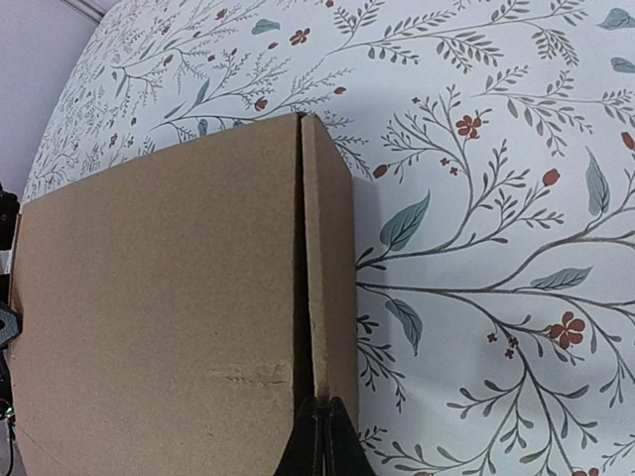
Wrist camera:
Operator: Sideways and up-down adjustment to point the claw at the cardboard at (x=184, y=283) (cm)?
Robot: left 5.3 cm, up 1.9 cm
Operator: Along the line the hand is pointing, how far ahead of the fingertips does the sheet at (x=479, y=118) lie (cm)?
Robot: 9.6 cm
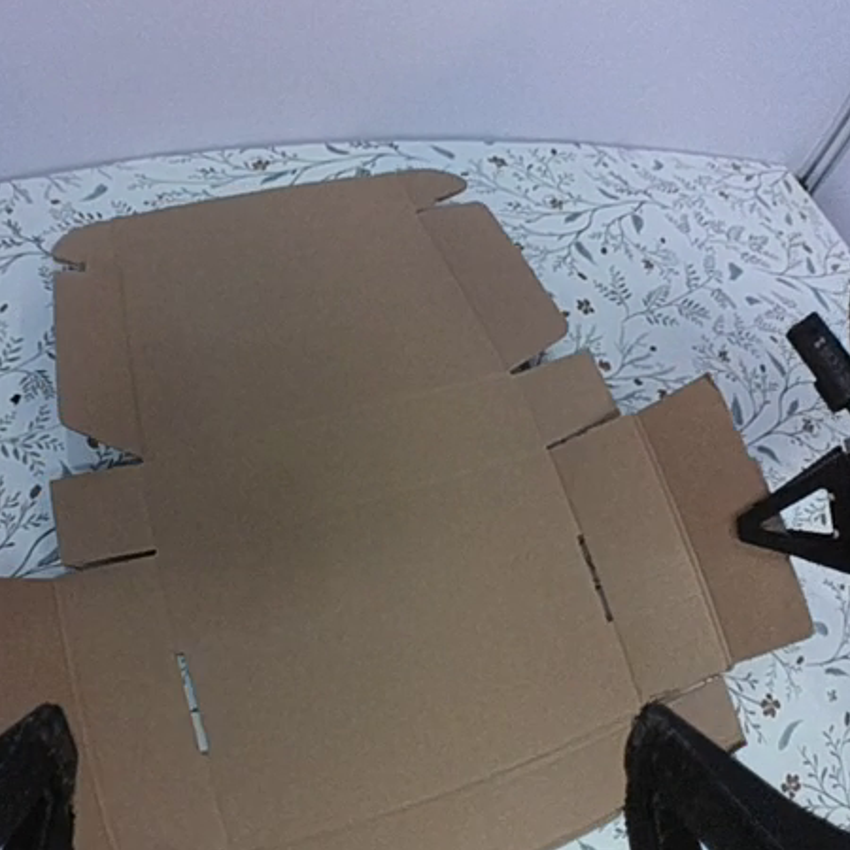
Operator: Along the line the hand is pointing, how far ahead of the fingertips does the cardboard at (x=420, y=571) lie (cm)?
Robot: 23.6 cm
